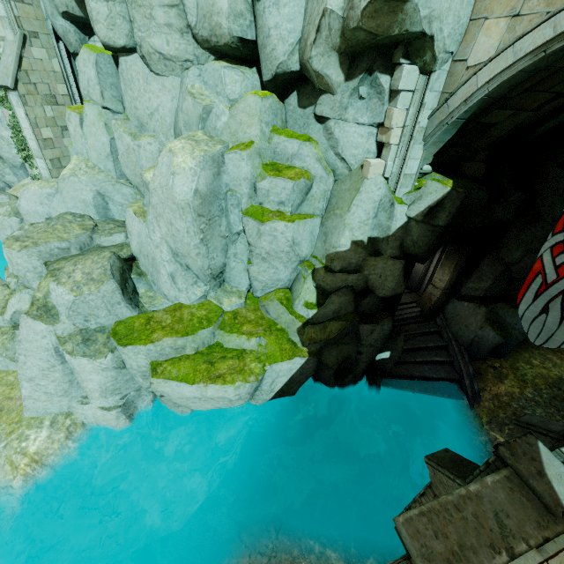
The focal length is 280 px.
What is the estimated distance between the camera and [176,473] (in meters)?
9.14

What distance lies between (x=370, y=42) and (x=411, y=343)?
10878 mm

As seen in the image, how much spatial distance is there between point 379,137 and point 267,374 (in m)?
8.05

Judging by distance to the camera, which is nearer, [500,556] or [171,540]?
[500,556]

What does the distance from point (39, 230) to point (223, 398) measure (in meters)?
10.1

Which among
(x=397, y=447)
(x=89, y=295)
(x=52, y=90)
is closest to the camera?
(x=89, y=295)

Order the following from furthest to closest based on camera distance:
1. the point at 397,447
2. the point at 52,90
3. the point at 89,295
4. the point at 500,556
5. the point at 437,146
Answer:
the point at 52,90
the point at 397,447
the point at 89,295
the point at 437,146
the point at 500,556

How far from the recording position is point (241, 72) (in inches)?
356

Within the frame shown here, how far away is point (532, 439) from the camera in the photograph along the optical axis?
4.84 metres

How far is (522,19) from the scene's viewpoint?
5281 millimetres

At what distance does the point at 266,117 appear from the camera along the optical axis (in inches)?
352

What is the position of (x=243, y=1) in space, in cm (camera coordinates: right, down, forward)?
(-106, -773, 776)

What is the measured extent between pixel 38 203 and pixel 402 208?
15410mm

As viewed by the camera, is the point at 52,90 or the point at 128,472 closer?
the point at 128,472

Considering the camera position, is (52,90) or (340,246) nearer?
(340,246)

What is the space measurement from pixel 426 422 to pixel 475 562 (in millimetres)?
8121

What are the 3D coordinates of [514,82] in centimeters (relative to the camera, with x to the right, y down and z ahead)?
(480, -413, 583)

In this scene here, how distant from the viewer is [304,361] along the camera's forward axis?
9.68 m

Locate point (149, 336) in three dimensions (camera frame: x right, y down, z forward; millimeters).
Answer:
(-4123, 1685, 8766)

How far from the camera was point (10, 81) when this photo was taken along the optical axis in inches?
432

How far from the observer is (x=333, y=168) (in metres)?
9.08

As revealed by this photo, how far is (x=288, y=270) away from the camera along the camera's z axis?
33.4ft

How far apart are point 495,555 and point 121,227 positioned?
1403 centimetres
